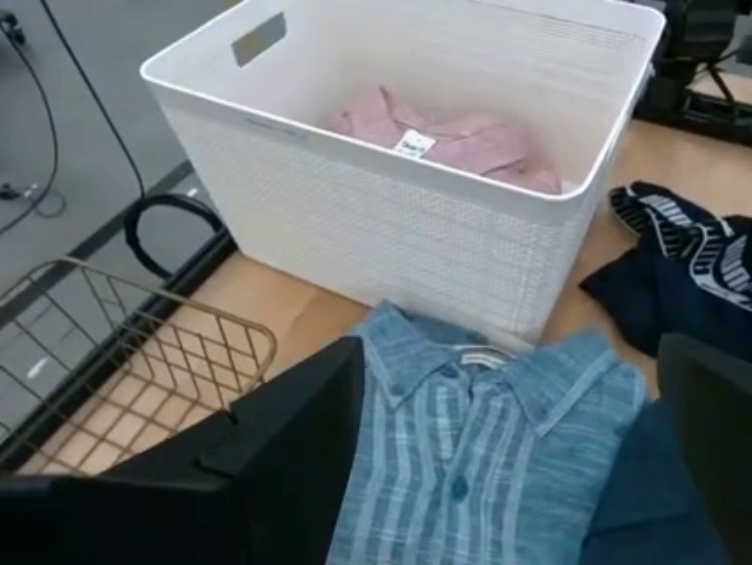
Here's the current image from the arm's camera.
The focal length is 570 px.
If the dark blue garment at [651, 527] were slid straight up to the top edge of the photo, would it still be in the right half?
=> yes
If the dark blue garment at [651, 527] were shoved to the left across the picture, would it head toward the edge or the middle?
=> the middle
